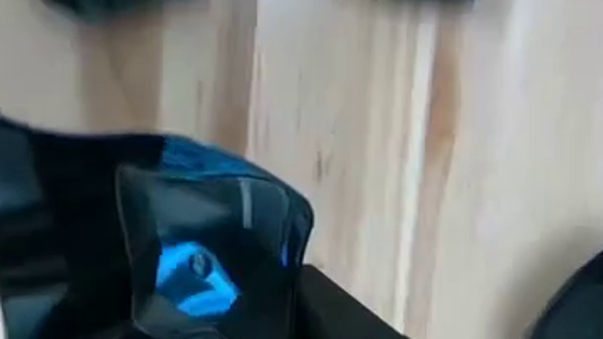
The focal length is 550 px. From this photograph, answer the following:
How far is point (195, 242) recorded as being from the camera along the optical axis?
0.388 feet

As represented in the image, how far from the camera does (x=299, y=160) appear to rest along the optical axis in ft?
0.893

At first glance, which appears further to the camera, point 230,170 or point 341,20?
point 341,20

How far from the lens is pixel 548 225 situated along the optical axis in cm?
29.0

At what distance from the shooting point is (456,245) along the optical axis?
0.284 metres

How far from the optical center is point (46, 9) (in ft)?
0.833

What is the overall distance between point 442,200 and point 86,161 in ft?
0.661

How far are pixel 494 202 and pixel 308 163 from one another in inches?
3.83

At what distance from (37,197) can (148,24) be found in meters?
0.160

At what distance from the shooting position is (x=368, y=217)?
0.278 metres

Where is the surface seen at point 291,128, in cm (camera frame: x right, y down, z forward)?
(-0.6, -2.0, 27.1)

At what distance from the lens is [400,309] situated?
11.09 inches

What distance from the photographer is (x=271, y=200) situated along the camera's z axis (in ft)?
0.387

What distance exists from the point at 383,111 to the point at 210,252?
176mm

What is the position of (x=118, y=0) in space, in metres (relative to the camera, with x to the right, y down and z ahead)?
(-0.082, -0.075, 0.239)

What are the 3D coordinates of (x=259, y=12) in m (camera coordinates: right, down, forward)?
(-0.021, -0.076, 0.267)

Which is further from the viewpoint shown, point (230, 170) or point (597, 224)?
point (597, 224)

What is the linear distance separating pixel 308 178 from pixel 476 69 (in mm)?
99

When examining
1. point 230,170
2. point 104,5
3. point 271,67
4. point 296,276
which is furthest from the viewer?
point 271,67

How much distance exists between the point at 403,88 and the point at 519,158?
69 mm

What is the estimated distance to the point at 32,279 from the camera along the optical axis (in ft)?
0.401

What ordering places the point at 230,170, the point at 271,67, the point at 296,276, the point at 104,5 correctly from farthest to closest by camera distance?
1. the point at 271,67
2. the point at 104,5
3. the point at 230,170
4. the point at 296,276
